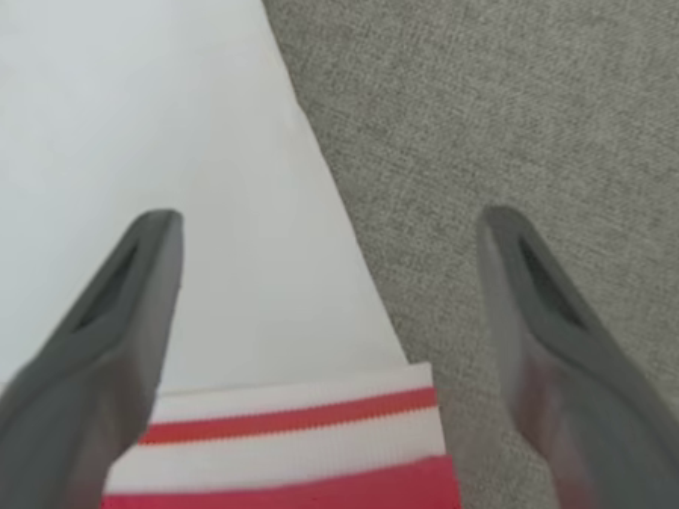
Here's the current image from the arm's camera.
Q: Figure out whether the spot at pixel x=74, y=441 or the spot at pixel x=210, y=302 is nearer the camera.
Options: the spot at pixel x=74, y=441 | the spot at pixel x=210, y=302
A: the spot at pixel x=74, y=441
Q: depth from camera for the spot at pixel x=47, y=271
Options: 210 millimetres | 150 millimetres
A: 150 millimetres
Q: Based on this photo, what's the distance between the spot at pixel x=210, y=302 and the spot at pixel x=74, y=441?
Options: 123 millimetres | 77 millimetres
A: 77 millimetres
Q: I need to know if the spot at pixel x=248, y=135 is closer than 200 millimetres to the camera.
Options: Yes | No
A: Yes
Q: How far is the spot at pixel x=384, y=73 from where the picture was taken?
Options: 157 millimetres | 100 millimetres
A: 157 millimetres
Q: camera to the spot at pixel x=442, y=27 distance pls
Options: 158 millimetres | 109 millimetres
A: 158 millimetres
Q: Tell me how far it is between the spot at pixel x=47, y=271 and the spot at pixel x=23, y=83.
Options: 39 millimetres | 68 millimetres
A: 39 millimetres
